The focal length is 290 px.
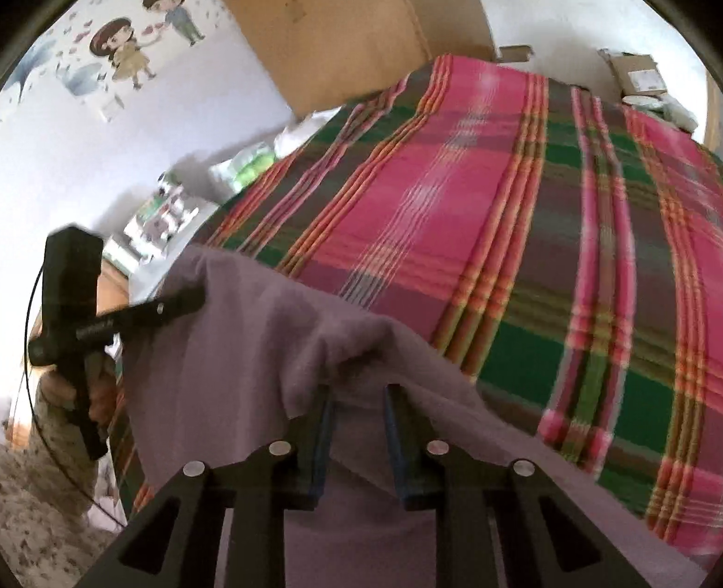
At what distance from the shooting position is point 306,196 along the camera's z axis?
0.276 metres

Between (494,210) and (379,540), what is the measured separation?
201 mm

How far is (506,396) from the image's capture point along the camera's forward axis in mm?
109

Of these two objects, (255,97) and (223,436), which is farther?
(255,97)

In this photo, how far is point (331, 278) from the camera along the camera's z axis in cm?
19.2

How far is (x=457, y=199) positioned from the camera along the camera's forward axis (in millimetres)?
193

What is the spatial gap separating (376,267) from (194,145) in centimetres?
123.0

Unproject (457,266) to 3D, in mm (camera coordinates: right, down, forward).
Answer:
(56, -17, 159)

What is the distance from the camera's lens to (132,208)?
2.819 ft

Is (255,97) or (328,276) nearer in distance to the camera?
(328,276)

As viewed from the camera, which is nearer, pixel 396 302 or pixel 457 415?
pixel 457 415

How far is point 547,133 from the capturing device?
208 millimetres

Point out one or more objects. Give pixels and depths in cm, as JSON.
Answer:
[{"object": "sweater", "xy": [251, 345], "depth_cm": 14.5}]

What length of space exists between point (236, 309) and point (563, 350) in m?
0.194

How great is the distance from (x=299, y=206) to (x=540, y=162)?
0.226m

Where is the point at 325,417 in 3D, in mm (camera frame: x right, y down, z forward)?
(-12, 42, 90)

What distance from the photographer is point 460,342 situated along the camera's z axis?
0.436 feet

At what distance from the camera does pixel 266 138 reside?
1.173 m
